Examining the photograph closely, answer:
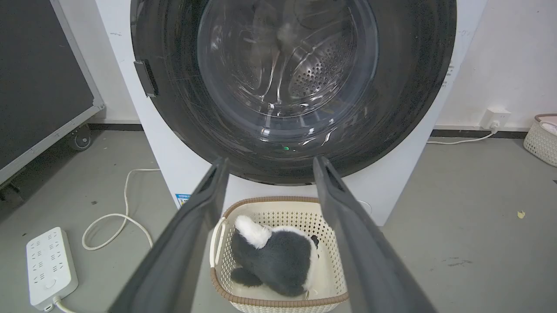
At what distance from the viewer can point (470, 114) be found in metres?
0.951

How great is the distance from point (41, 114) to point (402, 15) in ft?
3.918

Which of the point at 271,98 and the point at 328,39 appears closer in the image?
the point at 328,39

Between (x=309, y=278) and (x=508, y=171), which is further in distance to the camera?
(x=508, y=171)

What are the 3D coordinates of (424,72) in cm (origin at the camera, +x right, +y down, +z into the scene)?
(22.5, -12.2, 31.4)

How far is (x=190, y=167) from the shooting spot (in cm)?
51.4

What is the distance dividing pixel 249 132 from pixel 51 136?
935 millimetres

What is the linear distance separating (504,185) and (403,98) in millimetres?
819

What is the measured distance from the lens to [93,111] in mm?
1000

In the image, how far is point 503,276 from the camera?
51.7 cm

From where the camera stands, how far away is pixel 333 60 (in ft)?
1.265

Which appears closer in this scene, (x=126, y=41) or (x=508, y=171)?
(x=126, y=41)

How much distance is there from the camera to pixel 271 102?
1.440 feet

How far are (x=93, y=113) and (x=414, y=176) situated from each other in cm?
146.8

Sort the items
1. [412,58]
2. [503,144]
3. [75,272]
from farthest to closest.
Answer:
[503,144], [75,272], [412,58]

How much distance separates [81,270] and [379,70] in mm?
873

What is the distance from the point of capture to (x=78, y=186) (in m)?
0.827

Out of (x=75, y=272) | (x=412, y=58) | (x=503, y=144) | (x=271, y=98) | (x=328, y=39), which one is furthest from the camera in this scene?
(x=503, y=144)

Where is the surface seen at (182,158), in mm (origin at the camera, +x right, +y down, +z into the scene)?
(-221, 16, 500)

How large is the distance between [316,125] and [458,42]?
0.873 ft

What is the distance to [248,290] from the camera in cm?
49.9

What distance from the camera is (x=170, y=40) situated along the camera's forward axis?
13.17 inches

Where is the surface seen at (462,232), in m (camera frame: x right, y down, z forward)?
(0.569, 0.245, 0.624)
